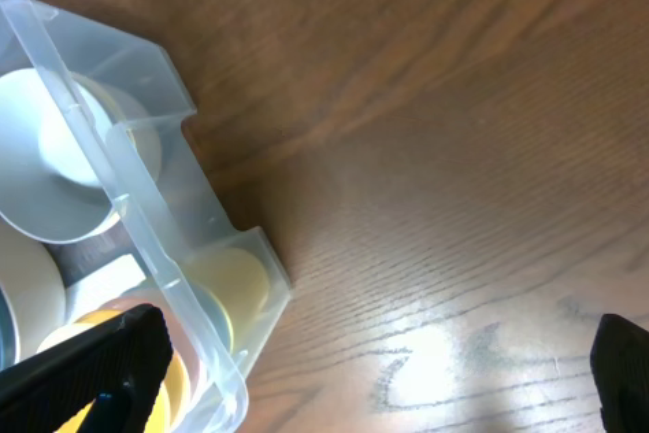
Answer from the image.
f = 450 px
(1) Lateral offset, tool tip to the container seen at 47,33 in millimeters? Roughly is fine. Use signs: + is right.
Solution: -161
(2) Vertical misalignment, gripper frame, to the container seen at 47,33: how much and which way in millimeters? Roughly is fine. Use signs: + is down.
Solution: -49
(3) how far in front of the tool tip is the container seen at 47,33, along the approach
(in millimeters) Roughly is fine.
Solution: 153
